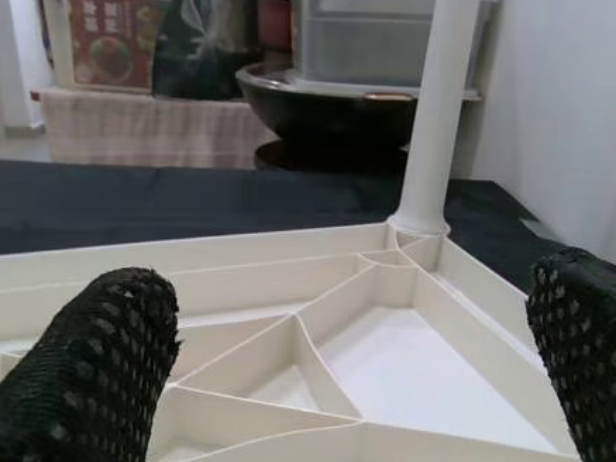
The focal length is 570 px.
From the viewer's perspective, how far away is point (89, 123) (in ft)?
3.521

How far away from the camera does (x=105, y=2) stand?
40.40 inches

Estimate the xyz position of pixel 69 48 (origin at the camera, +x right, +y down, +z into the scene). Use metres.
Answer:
(-0.437, -0.333, 1.060)

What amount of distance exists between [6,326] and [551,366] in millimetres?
304

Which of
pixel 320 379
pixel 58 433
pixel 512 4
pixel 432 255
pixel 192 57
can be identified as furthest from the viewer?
pixel 192 57

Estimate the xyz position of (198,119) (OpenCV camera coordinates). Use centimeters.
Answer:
(-20.4, -20.7, 107.1)

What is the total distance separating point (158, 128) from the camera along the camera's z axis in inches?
42.49

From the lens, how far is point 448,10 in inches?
14.97

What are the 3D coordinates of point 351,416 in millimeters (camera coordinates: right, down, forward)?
(19, 82, 245)

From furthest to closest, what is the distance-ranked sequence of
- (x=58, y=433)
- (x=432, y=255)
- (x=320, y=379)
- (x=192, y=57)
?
(x=192, y=57) > (x=432, y=255) > (x=320, y=379) > (x=58, y=433)

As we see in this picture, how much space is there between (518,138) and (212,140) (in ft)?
1.988

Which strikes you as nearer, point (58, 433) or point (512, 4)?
point (58, 433)

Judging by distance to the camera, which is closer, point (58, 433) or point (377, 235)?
point (58, 433)

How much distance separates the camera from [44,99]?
1056 mm

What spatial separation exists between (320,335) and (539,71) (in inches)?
17.80

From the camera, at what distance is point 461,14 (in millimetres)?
379

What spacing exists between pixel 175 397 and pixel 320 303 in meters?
0.112

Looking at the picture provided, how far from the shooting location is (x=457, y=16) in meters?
0.379

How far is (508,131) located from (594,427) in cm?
64.7

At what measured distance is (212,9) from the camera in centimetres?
102.9

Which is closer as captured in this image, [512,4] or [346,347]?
[346,347]

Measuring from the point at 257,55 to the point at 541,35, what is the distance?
58.7 cm

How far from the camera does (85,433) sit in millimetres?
63
